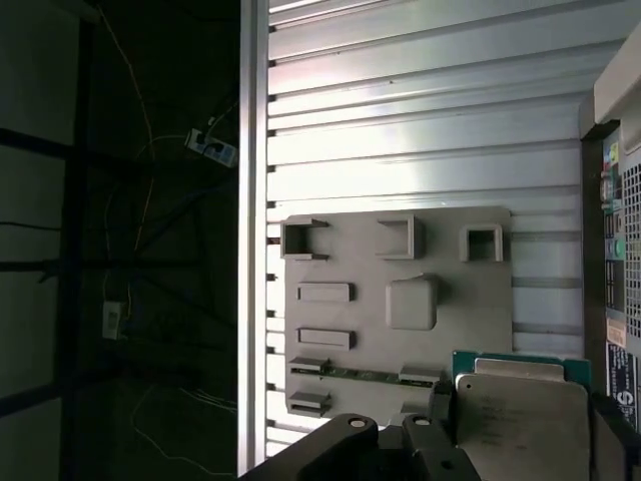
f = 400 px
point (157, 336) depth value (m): 1.52
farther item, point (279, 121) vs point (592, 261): point (279, 121)
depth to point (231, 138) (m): 1.38
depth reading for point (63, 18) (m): 1.55
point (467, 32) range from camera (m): 0.33
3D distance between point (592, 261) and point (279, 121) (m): 0.31
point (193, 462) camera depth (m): 1.41
